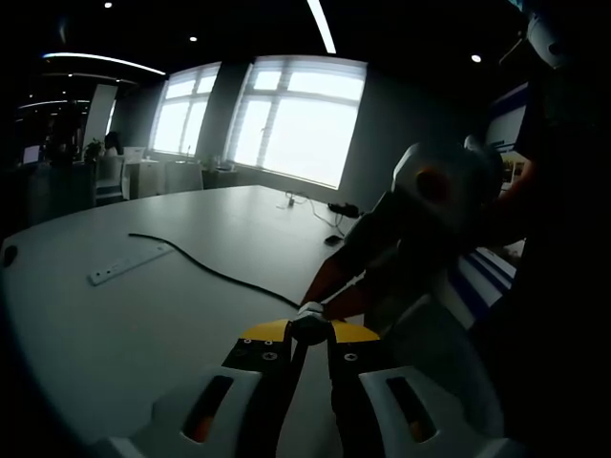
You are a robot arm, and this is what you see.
depth reading for the spot at 325,153: 247 centimetres
the spot at 422,325-to-spot at 136,233 depth gap: 22 centimetres
dist the spot at 200,309 to the spot at 422,325: 43 centimetres
the spot at 200,309 distance to camera: 35 centimetres
real distance the spot at 269,180 to the spot at 162,176: 212 centimetres
